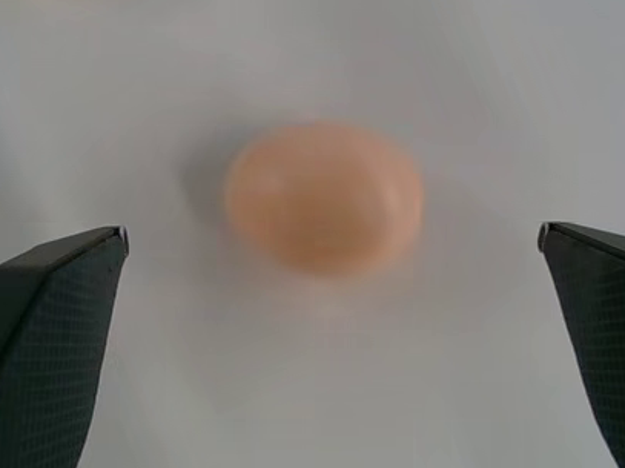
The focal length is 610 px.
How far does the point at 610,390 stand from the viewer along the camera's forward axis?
0.274 feet

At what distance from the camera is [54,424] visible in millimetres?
73

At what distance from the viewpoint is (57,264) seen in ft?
0.250

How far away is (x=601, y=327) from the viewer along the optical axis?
0.281ft

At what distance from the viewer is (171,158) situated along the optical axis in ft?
0.574

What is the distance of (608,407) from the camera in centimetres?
8.4

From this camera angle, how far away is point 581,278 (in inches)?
3.63

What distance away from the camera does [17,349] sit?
6.4cm
